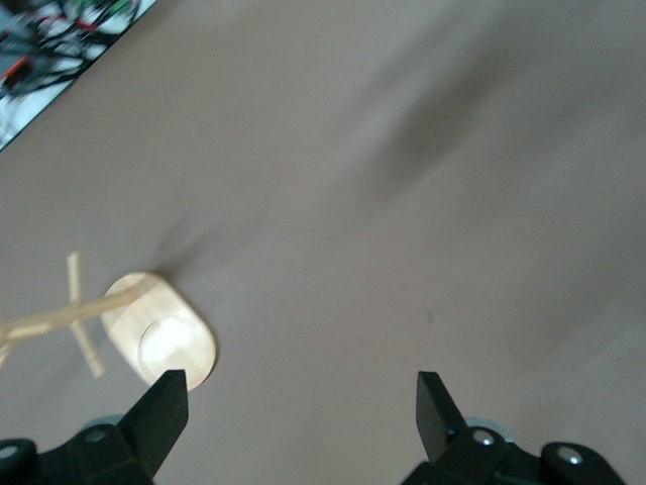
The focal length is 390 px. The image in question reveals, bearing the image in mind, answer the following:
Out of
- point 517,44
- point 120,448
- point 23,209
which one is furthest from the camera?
point 23,209

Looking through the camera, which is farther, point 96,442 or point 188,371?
point 188,371

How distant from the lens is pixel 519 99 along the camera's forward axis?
24.22 inches

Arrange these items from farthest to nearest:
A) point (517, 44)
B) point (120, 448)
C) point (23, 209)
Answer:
1. point (23, 209)
2. point (517, 44)
3. point (120, 448)

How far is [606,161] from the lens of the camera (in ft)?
2.008

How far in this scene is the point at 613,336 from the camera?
622 millimetres

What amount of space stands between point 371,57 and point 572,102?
0.325 metres

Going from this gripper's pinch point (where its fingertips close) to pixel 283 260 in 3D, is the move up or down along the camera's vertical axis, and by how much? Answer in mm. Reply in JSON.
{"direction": "up", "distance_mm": 40}

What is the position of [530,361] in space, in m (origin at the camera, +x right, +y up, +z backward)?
(0.331, -0.185, -0.630)

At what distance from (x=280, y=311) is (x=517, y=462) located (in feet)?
1.839

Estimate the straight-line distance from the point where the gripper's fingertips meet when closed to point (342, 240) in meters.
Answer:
0.479

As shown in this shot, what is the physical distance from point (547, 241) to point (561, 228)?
0.030m

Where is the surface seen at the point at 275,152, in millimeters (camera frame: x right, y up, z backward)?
(-83, 154, -637)

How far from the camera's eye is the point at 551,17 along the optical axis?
23.93 inches

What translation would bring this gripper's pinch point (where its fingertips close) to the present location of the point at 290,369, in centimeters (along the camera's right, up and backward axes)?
(-4.9, -14.0, -48.3)

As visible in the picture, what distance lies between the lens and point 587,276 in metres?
0.620

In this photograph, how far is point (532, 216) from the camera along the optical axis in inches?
24.44

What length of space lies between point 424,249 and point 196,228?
1.231ft

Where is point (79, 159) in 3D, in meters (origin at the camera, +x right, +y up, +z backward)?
(-0.415, 0.147, -0.652)

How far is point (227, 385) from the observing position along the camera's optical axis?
2.142ft

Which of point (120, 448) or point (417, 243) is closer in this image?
point (120, 448)

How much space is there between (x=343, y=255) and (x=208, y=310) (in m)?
0.243

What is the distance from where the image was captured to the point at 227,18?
0.633m

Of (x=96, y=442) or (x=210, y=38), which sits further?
(x=210, y=38)

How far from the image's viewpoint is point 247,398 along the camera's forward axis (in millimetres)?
652

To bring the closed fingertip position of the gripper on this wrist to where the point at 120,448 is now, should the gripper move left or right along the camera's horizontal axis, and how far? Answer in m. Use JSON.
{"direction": "left", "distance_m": 0.043}

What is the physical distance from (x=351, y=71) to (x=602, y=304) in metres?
0.549
